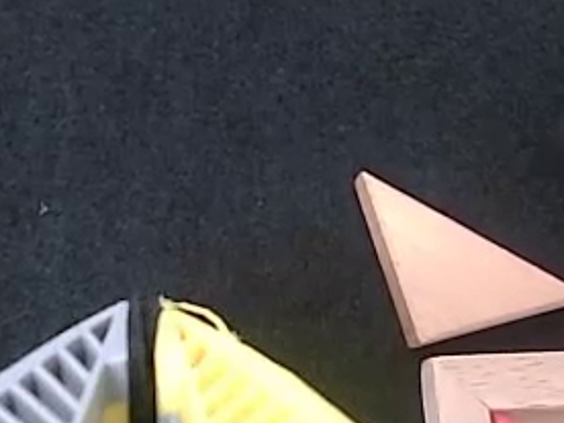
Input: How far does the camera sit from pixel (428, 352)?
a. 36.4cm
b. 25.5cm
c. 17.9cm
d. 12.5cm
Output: c. 17.9cm
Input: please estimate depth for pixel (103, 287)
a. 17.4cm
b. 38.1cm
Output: a. 17.4cm
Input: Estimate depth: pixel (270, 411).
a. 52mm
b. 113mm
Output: b. 113mm
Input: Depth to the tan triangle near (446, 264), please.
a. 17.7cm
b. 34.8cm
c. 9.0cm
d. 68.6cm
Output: a. 17.7cm
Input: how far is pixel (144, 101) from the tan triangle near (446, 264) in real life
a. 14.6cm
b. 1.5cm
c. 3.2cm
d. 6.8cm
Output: d. 6.8cm
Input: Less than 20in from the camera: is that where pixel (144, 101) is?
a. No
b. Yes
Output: b. Yes
